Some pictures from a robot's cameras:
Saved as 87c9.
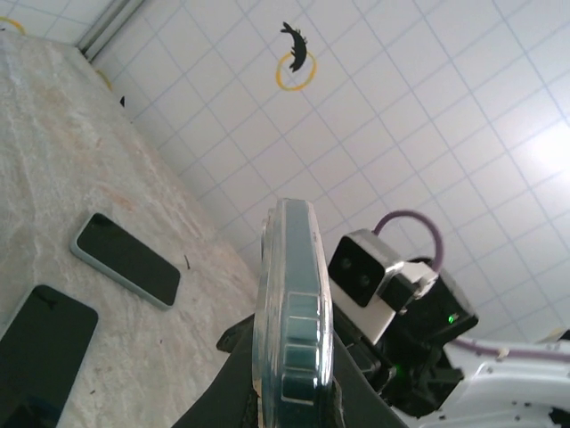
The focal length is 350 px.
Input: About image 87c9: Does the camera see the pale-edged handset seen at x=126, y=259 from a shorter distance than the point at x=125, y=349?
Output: No
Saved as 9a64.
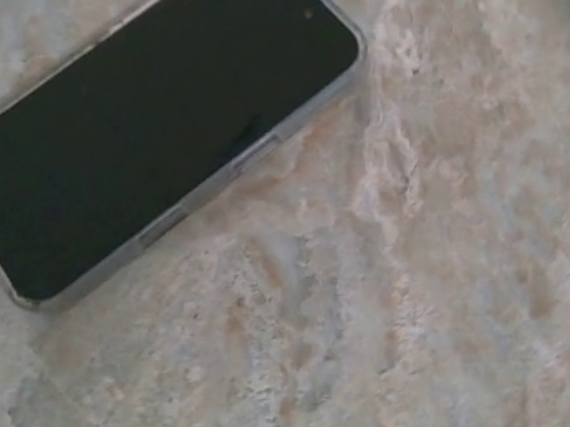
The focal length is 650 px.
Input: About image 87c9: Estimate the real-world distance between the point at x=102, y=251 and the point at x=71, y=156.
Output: 15.8 cm
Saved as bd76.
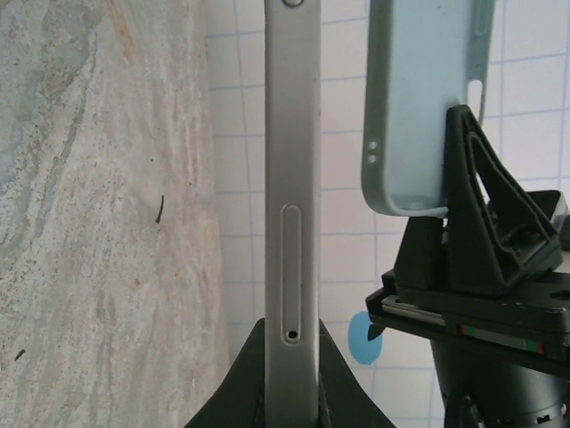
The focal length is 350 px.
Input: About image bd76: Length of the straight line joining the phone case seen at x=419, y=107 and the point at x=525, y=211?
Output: 7.8 cm
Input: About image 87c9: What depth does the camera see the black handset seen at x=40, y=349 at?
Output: 30.2 cm
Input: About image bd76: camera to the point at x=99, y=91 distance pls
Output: 21.8 cm
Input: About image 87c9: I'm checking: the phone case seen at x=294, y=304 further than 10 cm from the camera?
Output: No
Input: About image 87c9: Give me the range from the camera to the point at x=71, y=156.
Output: 47.6 cm
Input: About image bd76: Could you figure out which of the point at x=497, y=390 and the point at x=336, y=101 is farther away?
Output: The point at x=336, y=101
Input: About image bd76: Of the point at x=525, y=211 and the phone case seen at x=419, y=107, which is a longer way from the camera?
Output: The point at x=525, y=211
